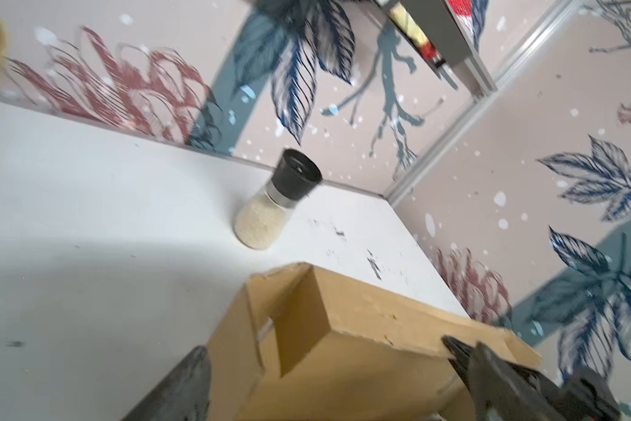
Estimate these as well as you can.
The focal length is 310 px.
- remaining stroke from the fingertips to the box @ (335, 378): 97 mm.
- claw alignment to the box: 0 mm to the right; 161 mm down.
